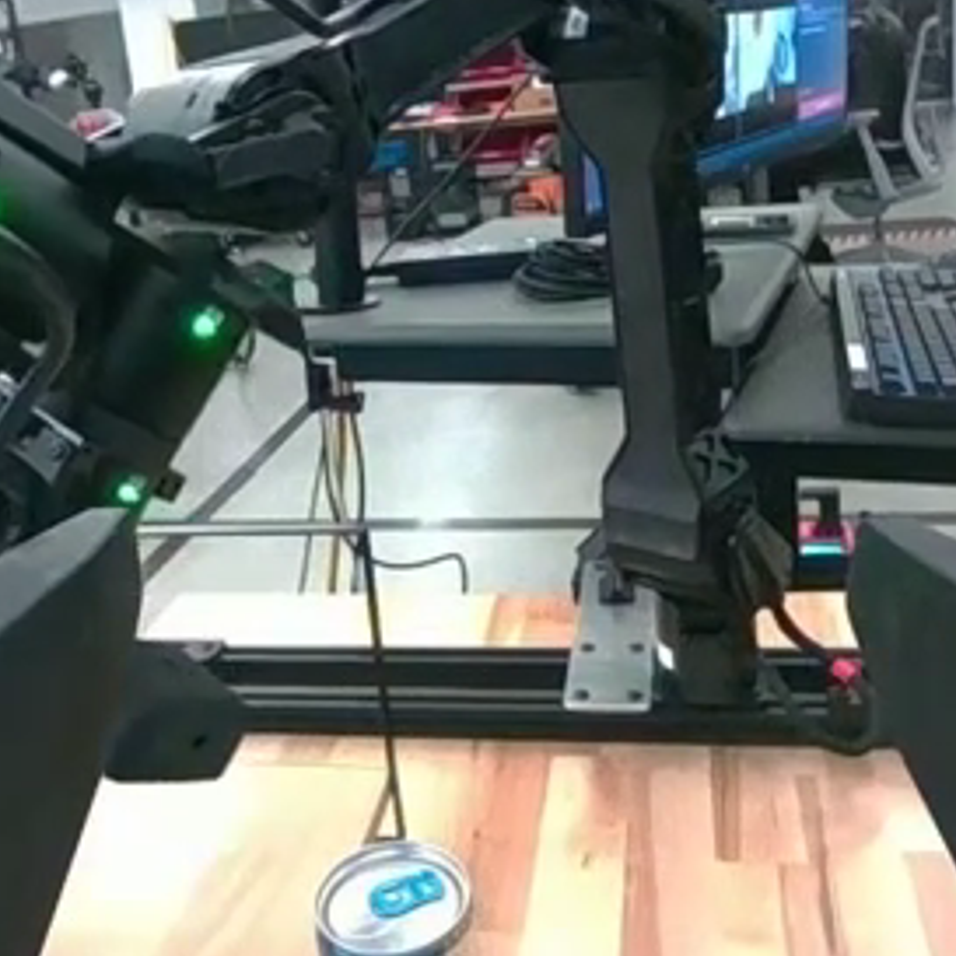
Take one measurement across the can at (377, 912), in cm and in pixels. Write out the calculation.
Actual size ≈ 5.0 cm
Endpoints: (316, 912), (470, 912)
Apparent size = 470 - 316 = 154 px
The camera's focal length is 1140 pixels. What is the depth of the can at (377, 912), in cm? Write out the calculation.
Depth = focal length × actual size / apparent size = 1140 × 5.0 / 154 = 37.0 cm
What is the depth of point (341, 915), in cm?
36.4
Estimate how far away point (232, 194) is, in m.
0.350
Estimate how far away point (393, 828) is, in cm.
57.5
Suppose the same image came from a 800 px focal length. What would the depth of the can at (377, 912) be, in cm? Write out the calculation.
Depth = focal length × actual size / apparent size = 800 × 5.0 / 154 = 26.0 cm
